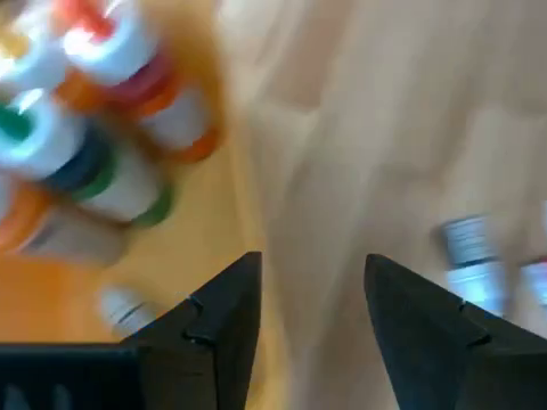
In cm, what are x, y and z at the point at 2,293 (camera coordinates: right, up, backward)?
(-13.7, -4.5, -18.9)

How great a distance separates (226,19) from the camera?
0.257 metres

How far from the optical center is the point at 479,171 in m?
0.197

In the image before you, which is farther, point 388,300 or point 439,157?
point 439,157

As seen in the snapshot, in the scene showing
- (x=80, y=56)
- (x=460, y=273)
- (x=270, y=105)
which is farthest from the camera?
(x=270, y=105)

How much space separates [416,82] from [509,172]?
7.4 cm

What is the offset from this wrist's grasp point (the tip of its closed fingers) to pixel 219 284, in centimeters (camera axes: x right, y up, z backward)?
(-2.6, 0.3, 2.8)

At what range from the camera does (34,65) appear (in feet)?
0.473

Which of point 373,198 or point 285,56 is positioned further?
point 285,56

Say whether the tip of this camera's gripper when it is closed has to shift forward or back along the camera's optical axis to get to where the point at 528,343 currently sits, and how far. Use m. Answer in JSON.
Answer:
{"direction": "back", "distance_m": 0.052}

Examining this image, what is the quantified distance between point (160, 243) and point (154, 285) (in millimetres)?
24

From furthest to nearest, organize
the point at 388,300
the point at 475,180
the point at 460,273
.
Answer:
the point at 475,180 → the point at 460,273 → the point at 388,300

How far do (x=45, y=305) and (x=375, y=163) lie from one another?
20.0 cm

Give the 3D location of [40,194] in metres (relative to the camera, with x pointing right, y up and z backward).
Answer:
(-0.096, 0.004, -0.155)

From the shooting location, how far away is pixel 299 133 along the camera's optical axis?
223 millimetres

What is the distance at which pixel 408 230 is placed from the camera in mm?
196

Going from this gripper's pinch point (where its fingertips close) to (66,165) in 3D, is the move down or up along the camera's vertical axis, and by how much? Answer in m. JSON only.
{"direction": "up", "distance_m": 0.035}

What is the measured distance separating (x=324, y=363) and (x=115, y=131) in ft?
0.495

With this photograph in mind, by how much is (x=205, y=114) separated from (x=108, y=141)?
2.15 inches

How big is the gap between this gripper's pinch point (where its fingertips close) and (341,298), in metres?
0.091

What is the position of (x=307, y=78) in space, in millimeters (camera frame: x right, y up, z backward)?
(21, 80, -233)

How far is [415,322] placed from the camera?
7.5cm

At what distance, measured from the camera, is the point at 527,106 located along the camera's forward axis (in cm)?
20.2

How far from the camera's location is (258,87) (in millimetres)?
237

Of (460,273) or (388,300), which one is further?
(460,273)

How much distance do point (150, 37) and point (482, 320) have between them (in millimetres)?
151

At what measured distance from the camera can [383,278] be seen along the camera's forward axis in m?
0.090
